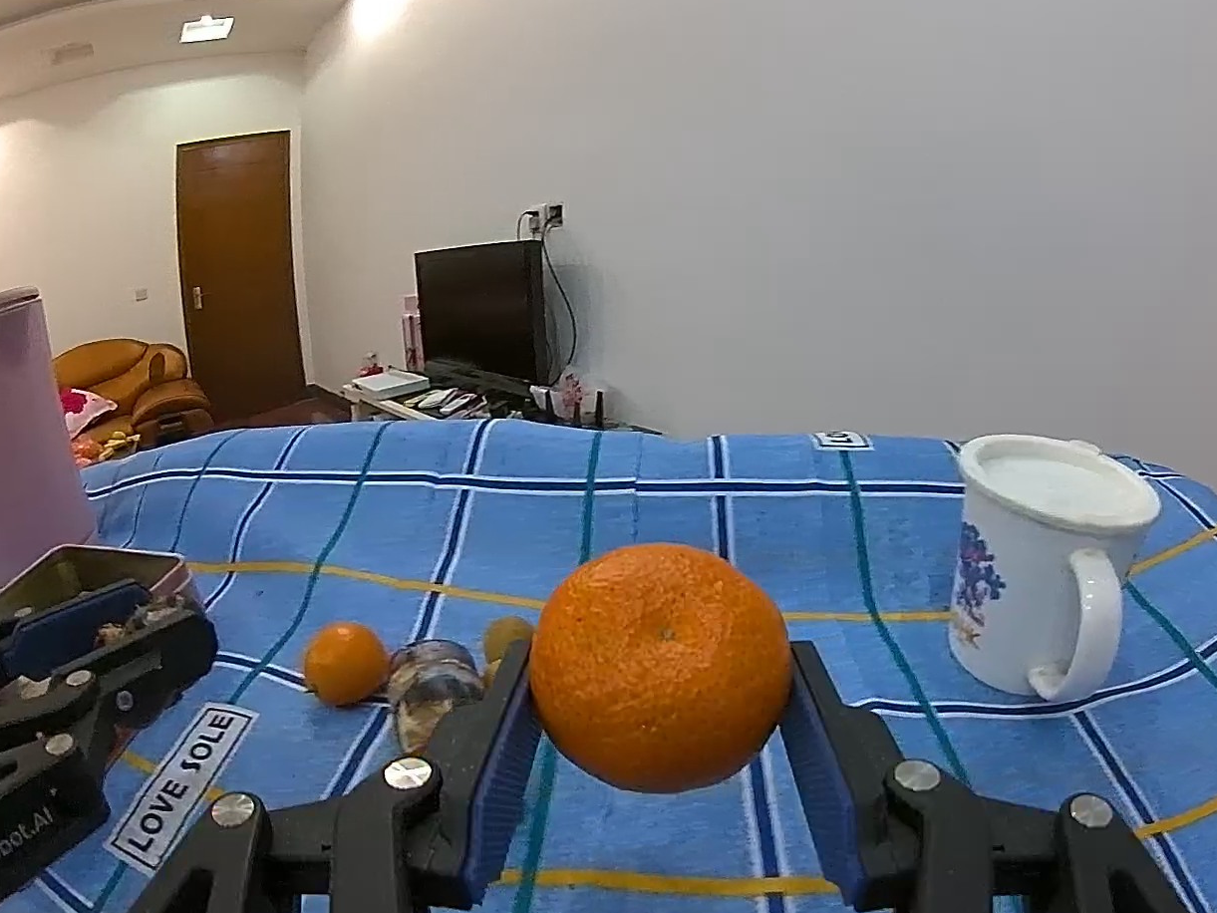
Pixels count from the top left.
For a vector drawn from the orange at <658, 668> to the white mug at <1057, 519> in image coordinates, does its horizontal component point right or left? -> right
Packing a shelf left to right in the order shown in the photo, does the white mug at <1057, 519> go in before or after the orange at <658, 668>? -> after
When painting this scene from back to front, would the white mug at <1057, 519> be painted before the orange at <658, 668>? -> yes
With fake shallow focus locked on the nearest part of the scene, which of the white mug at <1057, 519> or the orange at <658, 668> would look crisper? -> the orange
